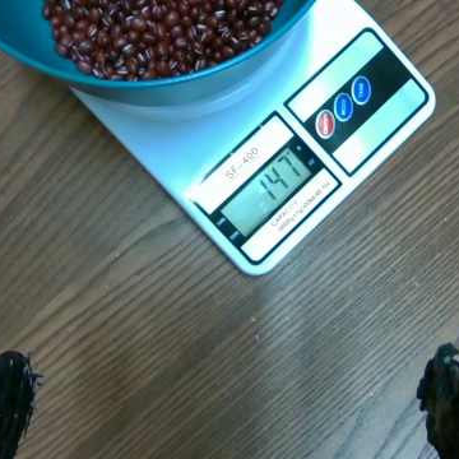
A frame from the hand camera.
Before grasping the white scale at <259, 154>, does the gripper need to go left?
No.
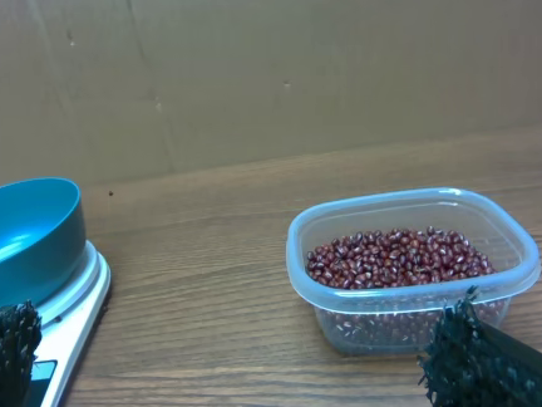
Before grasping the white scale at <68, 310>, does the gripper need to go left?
Yes.
